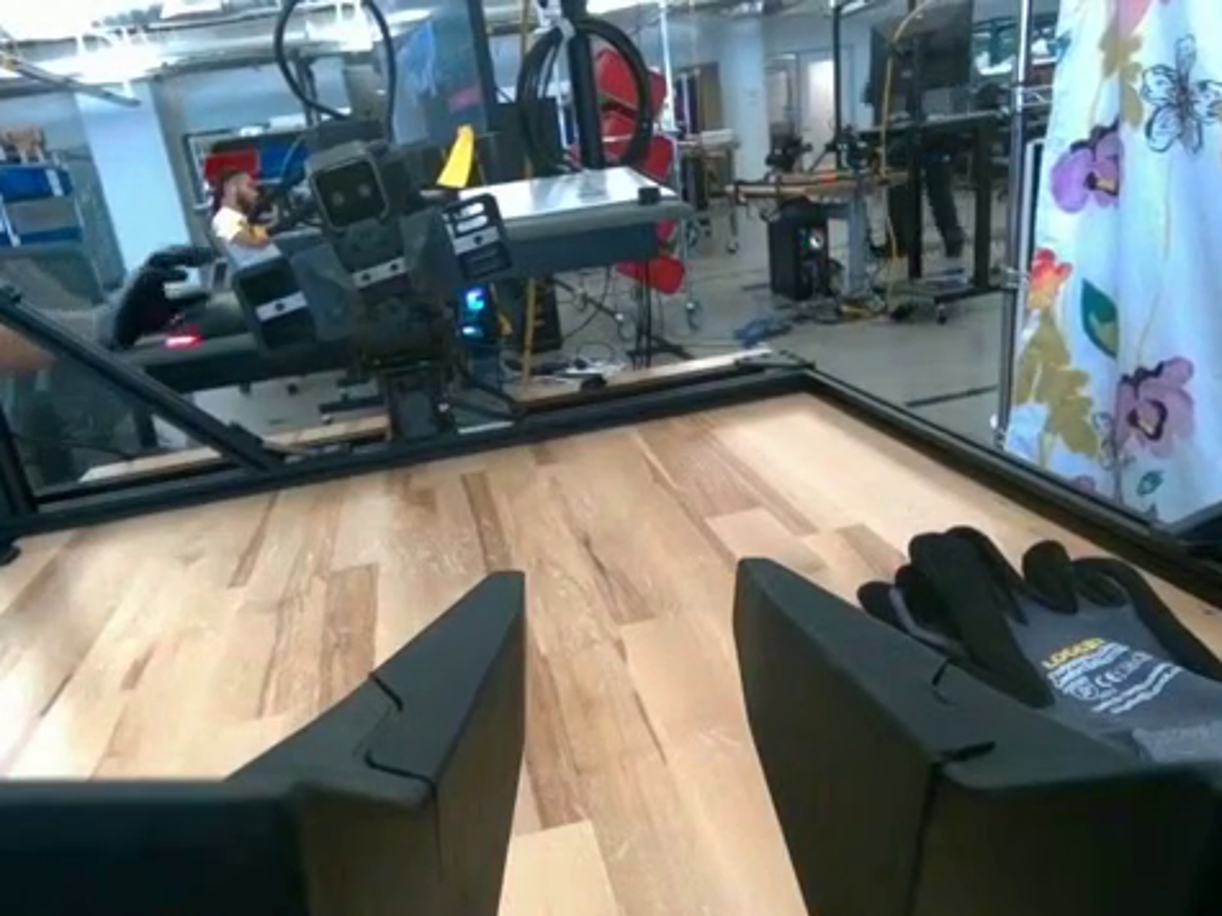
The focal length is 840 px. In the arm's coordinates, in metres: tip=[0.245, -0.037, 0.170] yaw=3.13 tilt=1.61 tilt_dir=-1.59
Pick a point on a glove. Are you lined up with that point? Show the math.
Glove: at (1066, 634)
Going straight down, the gripper lands: below the image
Gap right in the image ≈ 0.198 m
Gap up in the image ≈ 0.226 m
Image right, in the arm's axes = (cos(yaw), sin(yaw)) = (cos(3.13), sin(3.13)) = (-1.000, 0.012)
Image up, in the arm's axes = (-sin(yaw), cos(yaw)) = (-0.012, -1.000)
Move = gap right · image right + gap up · image up = 0.198 · (-1.000, 0.012) + 0.226 · (-0.012, -1.000) = (-0.201, -0.224) m
New position = tip + move = (0.245, -0.037) + (-0.201, -0.224) = (0.044, -0.261) m
Distance to move = √((-0.201)² + (-0.224)²) = 0.301 m
Lined up (within 0.02 m)? 0.301 ≥ 0.02, so no
